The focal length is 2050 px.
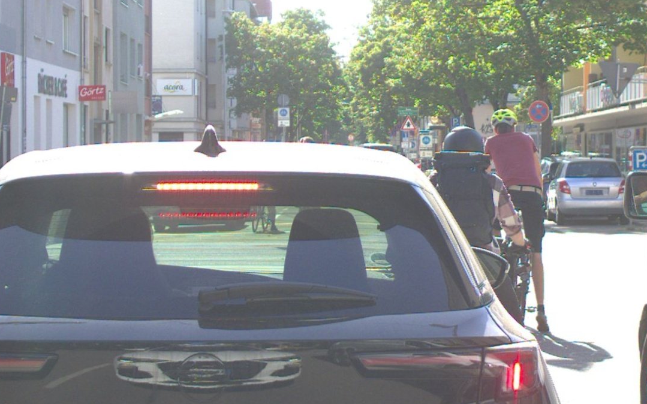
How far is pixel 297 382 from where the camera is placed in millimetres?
4547

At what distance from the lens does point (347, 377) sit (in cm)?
452

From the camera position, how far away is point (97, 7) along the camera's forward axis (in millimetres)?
62704

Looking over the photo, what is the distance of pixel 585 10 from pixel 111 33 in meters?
16.9

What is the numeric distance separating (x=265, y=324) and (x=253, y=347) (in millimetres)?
88

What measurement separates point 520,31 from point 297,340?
58.2 m

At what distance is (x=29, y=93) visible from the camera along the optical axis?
46201 mm

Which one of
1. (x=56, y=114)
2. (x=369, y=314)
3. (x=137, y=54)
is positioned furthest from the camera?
(x=137, y=54)

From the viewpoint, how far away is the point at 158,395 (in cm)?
460

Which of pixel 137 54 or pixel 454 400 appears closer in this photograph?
pixel 454 400

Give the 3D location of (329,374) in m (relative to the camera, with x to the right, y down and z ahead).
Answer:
(0.01, 0.38, 4.58)

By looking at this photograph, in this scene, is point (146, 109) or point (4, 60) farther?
point (146, 109)

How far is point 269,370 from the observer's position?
4494mm

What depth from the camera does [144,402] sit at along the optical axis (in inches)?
177

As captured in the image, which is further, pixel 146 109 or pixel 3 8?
pixel 146 109

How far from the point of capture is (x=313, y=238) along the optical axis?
16.0 ft

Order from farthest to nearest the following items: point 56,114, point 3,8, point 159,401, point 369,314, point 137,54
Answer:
1. point 137,54
2. point 56,114
3. point 3,8
4. point 369,314
5. point 159,401

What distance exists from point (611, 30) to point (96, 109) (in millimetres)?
15721

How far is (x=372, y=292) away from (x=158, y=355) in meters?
0.59

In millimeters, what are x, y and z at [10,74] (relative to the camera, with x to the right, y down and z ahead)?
(-7218, -2918, 47415)

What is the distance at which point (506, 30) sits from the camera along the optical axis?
6130 cm

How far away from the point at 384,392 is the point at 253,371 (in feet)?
1.21

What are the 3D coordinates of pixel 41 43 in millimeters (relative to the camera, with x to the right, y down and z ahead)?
(-7099, -3956, 51737)
